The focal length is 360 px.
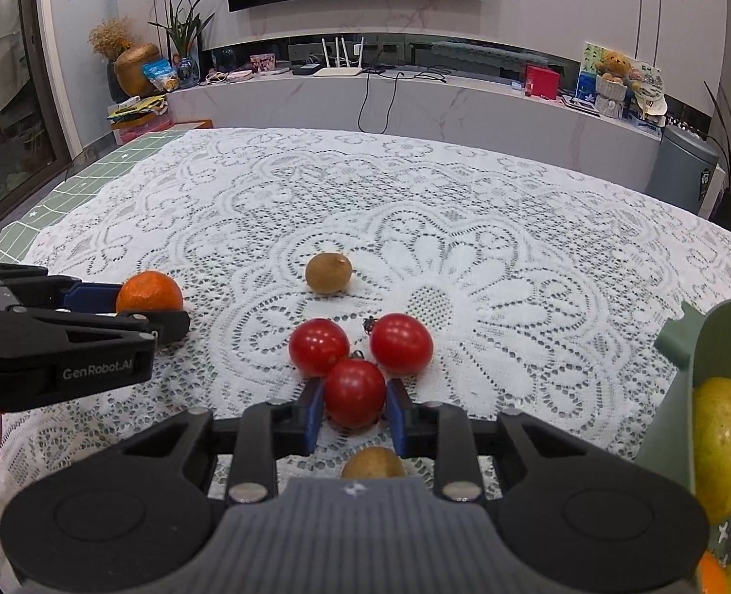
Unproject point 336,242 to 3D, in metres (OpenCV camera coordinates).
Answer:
(-0.022, -0.041, 0.271)

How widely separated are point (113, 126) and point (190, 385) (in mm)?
2259

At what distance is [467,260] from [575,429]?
0.460ft

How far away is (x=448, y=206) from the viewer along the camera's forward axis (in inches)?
12.01

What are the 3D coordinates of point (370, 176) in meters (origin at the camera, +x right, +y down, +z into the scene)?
(0.006, -0.121, 0.353)

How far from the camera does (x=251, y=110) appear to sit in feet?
5.055

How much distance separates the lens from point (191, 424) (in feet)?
0.264

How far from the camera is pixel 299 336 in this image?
0.175 metres

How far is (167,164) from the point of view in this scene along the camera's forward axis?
0.421 metres

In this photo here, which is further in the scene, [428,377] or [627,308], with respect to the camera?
[627,308]

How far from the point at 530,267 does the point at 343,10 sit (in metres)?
1.684

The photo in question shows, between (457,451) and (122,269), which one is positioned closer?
(457,451)

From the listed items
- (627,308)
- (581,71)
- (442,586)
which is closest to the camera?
(442,586)

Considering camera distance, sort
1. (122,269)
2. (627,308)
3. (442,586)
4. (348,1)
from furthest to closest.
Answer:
(348,1) → (122,269) → (627,308) → (442,586)

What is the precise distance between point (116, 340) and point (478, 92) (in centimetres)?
144.7

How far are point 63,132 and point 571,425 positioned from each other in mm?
2924

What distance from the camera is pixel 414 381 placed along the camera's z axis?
0.182 metres

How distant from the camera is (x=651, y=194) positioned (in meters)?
1.063

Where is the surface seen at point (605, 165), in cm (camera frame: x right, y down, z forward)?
(97.2, -53.0, 116.9)

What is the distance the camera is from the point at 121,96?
1.691 meters

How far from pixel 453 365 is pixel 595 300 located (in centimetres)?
12.4

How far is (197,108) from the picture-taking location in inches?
63.19
